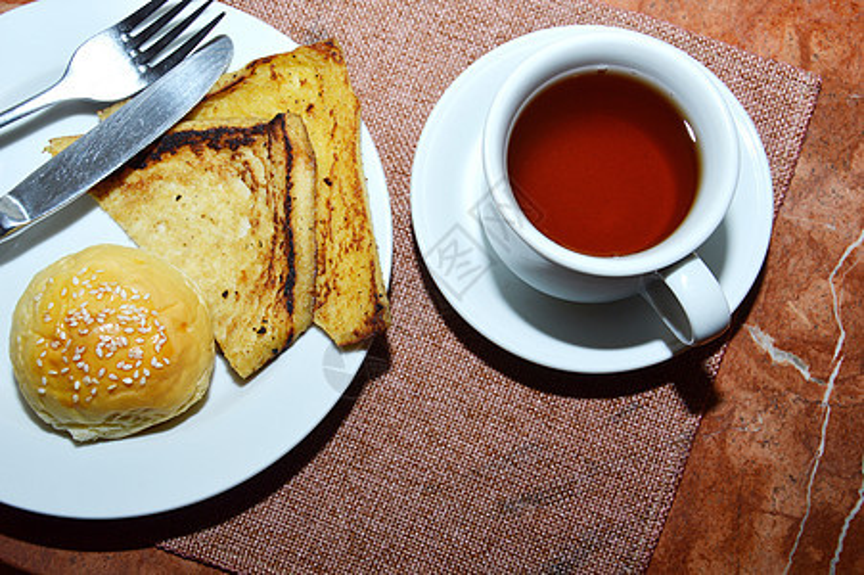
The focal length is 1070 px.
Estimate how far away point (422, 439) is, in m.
0.477
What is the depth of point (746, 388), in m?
0.484
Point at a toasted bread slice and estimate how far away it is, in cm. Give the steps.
Position in the image: (338, 177)
Edge pixels: (280, 54), (372, 334)
Apparent size = √((372 − 280)² + (334 − 54)²) = 295 px
True size ≈ 12.2 cm
Distance = focal length × true size / apparent size = 1070 × 12.2 / 295 = 44.3 cm
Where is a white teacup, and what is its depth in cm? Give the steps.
Position in the image: (658, 261)
Edge pixels: (577, 35), (684, 342)
Apparent size = √((684 − 577)² + (342 − 35)²) = 325 px
True size ≈ 11.7 cm
Distance = focal length × true size / apparent size = 1070 × 11.7 / 325 = 38.5 cm
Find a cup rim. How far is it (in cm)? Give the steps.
Position in the image: (652, 71)
Edge pixels: (508, 77), (728, 204)
Apparent size = √((728 − 508)² + (204 − 77)²) = 254 px
True size ≈ 9.2 cm
Distance = focal length × true size / apparent size = 1070 × 9.2 / 254 = 38.8 cm
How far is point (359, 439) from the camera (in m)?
0.476
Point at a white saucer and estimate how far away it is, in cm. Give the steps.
Position in the image: (512, 296)
Edge pixels: (412, 184), (738, 303)
Apparent size = √((738 − 412)² + (303 − 184)²) = 347 px
True size ≈ 14.2 cm
Distance = focal length × true size / apparent size = 1070 × 14.2 / 347 = 43.8 cm
